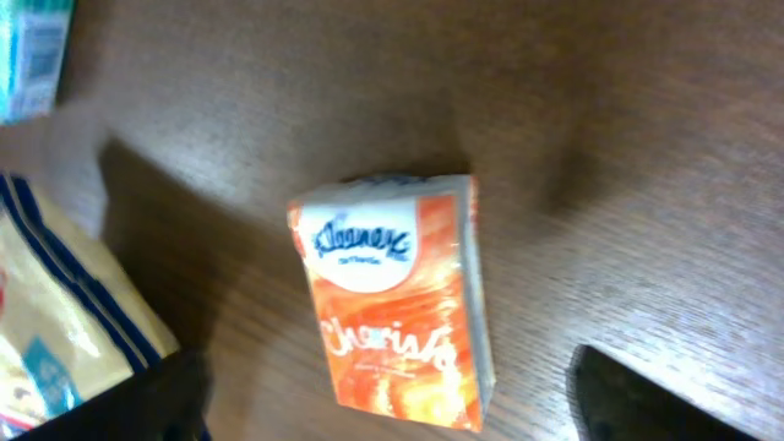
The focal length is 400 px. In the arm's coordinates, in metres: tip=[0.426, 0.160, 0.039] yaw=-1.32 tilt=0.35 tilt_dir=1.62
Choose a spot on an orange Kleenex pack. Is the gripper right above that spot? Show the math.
Orange Kleenex pack: pixel (398, 300)
Going straight down, the gripper lands at: (406, 329)
Error right in the image ≈ -0.003 m
Error up in the image ≈ 0.008 m
Image right, in the arm's axes = (cos(yaw), sin(yaw)) = (cos(-1.32), sin(-1.32)) = (0.248, -0.969)
Image up, in the arm's axes = (-sin(yaw), cos(yaw)) = (0.969, 0.248)
Move = error right · image right + error up · image up = -0.003 · (0.248, -0.969) + 0.008 · (0.969, 0.248) = (0.007, 0.005) m
Goal = tip + move = (0.426, 0.160) + (0.007, 0.005) = (0.433, 0.165) m
Length of the move = √(0.007² + 0.005²) = 0.009 m
Lined up (within 0.02 m)? 0.009 < 0.02, so yes
